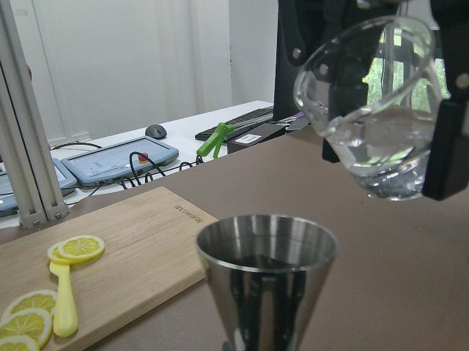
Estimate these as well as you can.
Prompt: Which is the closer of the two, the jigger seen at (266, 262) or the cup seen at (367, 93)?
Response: cup

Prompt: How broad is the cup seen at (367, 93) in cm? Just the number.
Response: 5.6

